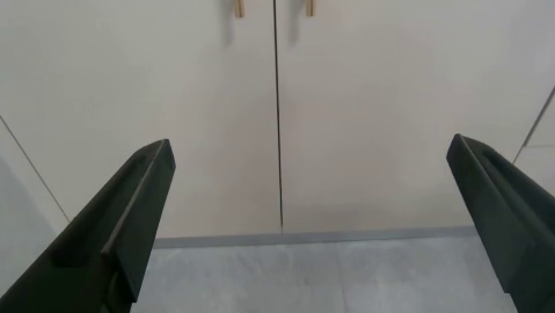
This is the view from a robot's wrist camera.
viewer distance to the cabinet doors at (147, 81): 19.4 inches
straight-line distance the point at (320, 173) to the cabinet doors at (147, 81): 11.8 inches
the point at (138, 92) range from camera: 19.8 inches
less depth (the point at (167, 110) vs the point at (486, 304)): the point at (167, 110)
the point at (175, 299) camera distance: 28.8 inches
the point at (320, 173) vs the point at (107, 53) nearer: the point at (107, 53)
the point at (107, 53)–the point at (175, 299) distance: 19.2 inches
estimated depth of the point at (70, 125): 20.9 inches
